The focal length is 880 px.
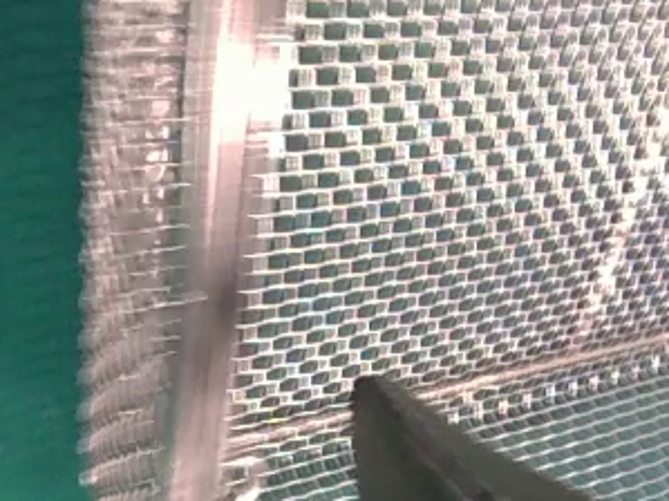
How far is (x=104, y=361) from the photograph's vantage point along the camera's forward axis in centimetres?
20.0

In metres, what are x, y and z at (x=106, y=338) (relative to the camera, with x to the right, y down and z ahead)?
(-0.052, 0.020, 0.196)

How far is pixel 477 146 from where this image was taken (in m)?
0.236

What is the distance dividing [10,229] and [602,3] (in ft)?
0.505

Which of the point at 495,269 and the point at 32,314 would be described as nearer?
the point at 32,314

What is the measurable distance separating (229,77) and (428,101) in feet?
0.387

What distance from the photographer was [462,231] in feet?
0.810

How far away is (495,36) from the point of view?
0.219m

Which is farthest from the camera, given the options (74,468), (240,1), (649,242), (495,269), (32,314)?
(649,242)

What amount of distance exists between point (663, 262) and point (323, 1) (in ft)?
0.557

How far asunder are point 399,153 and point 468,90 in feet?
0.073

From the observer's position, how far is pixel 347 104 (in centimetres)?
20.6

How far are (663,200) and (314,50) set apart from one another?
14.3cm

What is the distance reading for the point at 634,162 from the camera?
0.270 metres

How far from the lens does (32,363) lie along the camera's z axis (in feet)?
0.638

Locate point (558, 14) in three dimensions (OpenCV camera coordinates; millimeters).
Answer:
(53, -57, 226)

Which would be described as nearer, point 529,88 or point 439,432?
point 439,432

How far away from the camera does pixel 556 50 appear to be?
23.1 cm

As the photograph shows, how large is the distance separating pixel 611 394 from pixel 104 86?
0.747ft

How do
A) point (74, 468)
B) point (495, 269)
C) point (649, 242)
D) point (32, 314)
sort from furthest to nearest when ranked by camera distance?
1. point (649, 242)
2. point (495, 269)
3. point (74, 468)
4. point (32, 314)

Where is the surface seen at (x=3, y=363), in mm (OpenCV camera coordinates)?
(-75, 26, 190)

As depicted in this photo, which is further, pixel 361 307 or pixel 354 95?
pixel 361 307

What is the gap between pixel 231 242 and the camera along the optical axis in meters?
0.119
